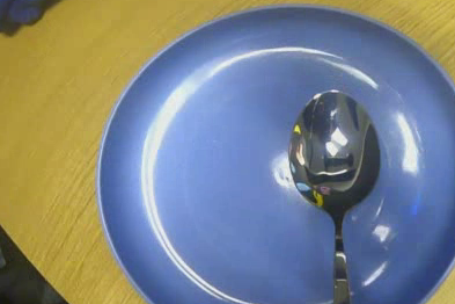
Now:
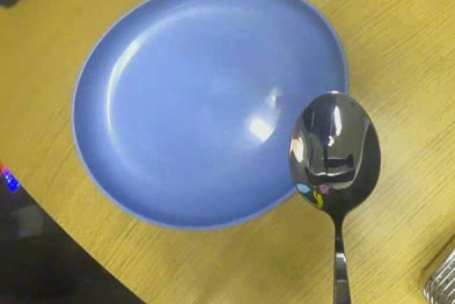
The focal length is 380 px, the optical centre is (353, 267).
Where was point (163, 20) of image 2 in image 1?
[214, 61]
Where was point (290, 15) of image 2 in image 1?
[390, 63]
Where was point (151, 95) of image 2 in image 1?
[204, 168]
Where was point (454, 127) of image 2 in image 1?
out of view
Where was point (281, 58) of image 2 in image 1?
[382, 122]
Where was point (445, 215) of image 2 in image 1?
out of view
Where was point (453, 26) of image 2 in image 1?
out of view
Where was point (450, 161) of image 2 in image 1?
out of view
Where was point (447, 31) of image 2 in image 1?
out of view
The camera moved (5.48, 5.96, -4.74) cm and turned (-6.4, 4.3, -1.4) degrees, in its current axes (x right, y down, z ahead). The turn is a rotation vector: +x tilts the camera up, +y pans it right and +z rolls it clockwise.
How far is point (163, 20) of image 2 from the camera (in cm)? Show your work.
Same point in image 1: (214, 61)
Lens distortion: too large to triangulate
Estimated depth ~ 19.4 cm
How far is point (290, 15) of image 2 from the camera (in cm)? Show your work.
Same point in image 1: (390, 63)
Lens distortion: too large to triangulate
Estimated depth ~ 20.9 cm
